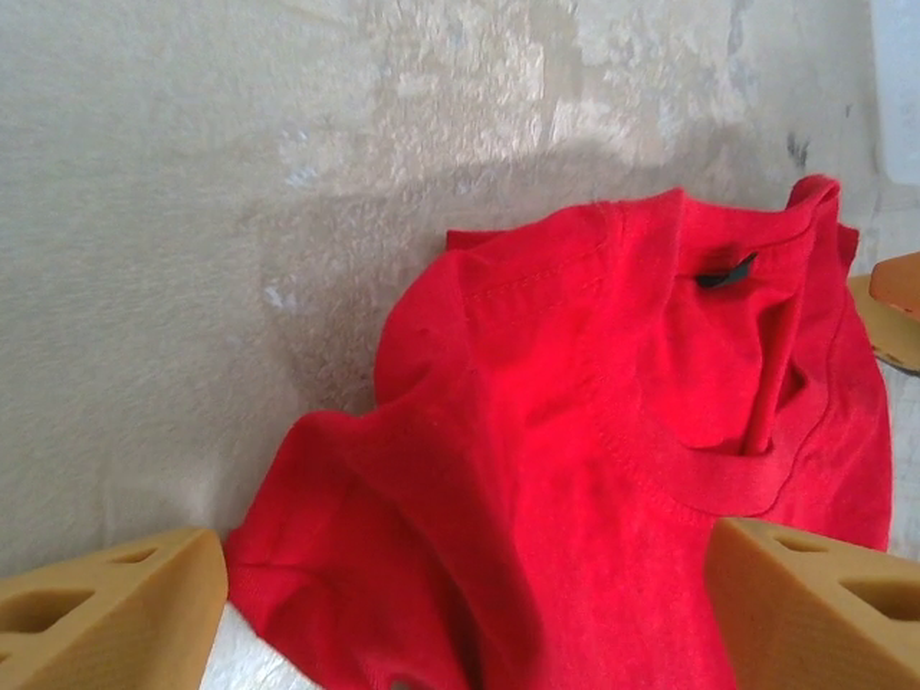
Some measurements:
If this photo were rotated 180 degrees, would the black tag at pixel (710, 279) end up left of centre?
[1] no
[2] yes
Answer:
2
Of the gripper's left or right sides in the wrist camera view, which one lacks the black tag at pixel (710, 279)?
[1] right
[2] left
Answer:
2
